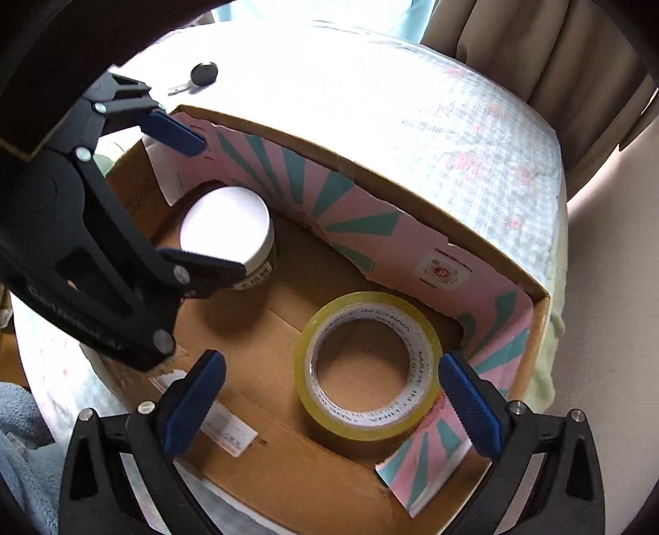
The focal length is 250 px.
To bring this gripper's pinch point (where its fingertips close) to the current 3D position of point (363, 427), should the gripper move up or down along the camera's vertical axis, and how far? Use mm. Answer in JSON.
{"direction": "down", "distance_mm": 53}

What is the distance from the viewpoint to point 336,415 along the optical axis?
140 millimetres

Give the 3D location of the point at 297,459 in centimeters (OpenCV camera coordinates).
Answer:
(-2.0, 10.7, 12.3)

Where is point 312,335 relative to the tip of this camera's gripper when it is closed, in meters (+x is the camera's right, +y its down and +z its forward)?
(-0.012, -0.004, 0.021)

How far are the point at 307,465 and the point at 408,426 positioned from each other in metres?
0.067

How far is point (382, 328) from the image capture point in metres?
0.192

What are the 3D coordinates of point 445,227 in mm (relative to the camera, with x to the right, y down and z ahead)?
(59, -28, 117)

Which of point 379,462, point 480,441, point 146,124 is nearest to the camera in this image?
point 480,441

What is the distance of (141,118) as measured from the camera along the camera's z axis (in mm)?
85

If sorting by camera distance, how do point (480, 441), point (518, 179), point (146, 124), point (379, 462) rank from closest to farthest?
point (480, 441) < point (146, 124) < point (379, 462) < point (518, 179)

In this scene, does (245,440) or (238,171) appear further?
(238,171)

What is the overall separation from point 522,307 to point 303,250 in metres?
0.169

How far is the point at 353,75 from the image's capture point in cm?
30.4

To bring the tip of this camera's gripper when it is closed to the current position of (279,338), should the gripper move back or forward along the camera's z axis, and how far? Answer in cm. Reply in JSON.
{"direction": "forward", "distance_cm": 6.3}

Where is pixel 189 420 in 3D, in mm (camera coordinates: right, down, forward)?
(-50, 50, 70)

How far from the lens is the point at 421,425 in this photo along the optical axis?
15.2cm

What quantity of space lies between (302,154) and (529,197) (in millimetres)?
299

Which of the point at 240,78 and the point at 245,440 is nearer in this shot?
the point at 245,440

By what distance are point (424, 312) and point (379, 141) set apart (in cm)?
19.6

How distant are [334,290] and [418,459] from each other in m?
0.141

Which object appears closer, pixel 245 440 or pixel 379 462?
pixel 245 440

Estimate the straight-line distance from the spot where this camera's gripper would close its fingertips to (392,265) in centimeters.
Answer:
7.2

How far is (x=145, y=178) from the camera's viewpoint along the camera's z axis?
0.168 meters

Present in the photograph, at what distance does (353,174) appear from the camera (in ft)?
0.414

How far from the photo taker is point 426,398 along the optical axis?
140 millimetres

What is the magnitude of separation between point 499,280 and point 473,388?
7.0cm

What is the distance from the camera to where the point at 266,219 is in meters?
0.163
